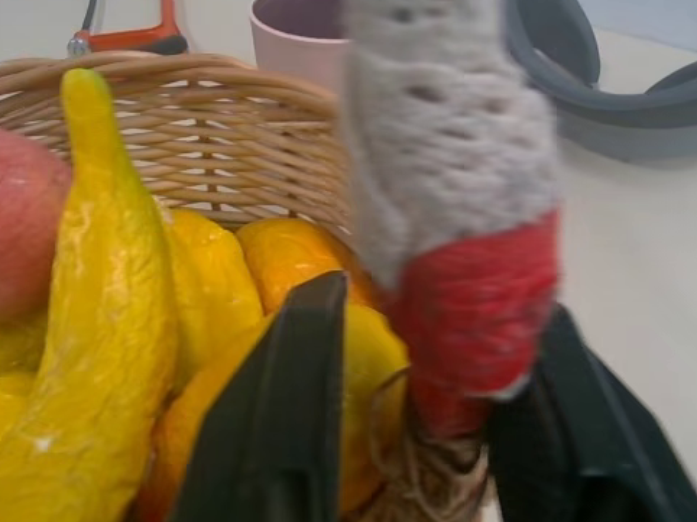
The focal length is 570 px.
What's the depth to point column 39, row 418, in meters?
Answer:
0.111
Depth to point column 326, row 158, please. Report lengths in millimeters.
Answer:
210
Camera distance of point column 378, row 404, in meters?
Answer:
0.085
